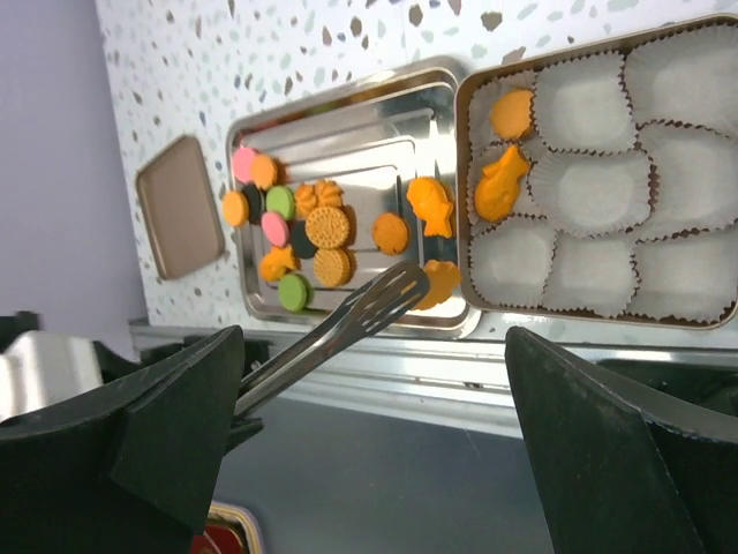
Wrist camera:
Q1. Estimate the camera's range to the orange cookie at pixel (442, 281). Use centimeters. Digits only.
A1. 33.1

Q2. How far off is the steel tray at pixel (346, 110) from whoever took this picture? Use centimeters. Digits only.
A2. 48.3

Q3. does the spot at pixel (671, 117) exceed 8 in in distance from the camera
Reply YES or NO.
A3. YES

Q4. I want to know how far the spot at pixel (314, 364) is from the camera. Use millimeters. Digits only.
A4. 300

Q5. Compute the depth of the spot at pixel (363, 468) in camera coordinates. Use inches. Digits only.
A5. 21.2

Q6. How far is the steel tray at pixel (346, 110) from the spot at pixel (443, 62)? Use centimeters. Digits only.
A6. 12.3

